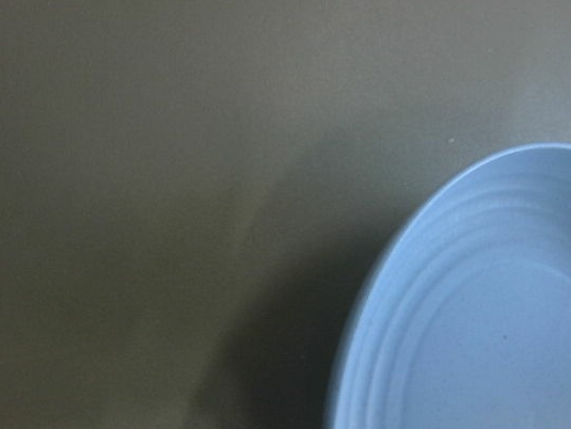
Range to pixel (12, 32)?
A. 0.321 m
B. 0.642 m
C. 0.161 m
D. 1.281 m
C
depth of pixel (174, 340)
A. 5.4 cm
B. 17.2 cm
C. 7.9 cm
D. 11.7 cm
B
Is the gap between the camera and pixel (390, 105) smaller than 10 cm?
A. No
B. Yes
A
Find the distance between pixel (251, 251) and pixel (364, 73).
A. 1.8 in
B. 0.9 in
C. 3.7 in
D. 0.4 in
C
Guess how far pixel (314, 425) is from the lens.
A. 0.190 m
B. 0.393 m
A
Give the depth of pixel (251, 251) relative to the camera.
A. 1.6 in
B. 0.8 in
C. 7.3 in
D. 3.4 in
C
